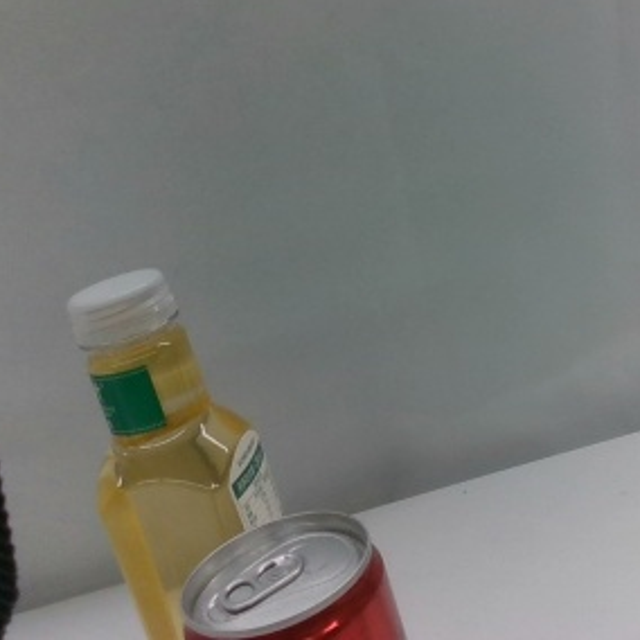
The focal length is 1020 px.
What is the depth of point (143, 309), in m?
0.394
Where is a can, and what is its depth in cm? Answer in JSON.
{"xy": [296, 591], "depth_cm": 26.5}
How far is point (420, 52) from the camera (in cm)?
58.5
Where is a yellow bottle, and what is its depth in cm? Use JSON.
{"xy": [163, 472], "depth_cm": 40.4}
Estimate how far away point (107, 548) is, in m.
0.629
